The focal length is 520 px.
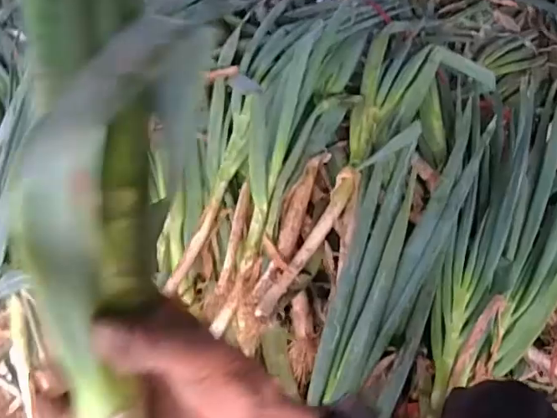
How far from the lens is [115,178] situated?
0.734ft

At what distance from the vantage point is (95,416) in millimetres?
207

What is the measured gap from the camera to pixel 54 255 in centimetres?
18.7

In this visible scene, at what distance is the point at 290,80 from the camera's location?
823 mm

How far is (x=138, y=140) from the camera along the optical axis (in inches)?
9.03

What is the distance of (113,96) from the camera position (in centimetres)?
18.2

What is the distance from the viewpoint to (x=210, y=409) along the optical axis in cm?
23.1

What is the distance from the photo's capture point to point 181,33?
0.21 metres
